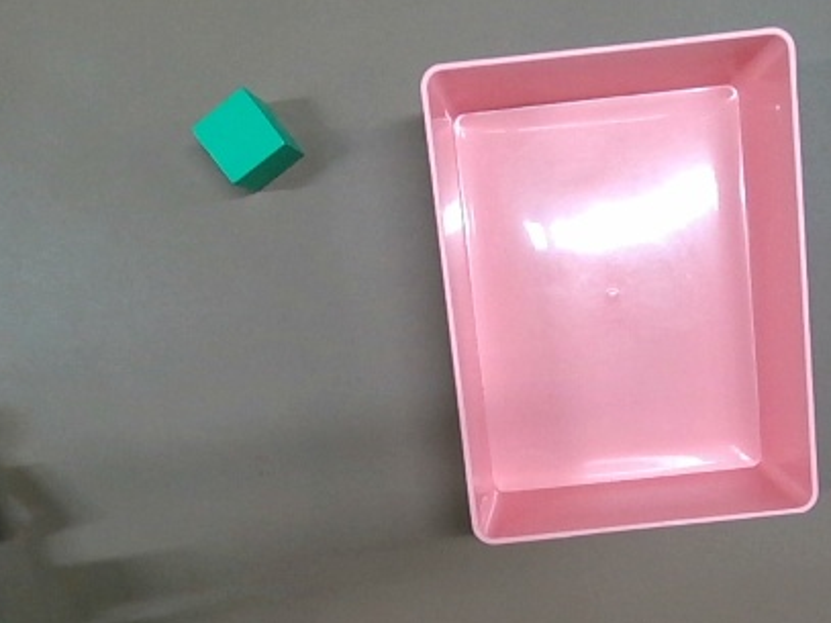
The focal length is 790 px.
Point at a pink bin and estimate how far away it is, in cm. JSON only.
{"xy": [619, 207], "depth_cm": 60.8}
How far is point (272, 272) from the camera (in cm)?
62.1
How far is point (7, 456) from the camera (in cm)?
64.6
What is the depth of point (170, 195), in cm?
61.2
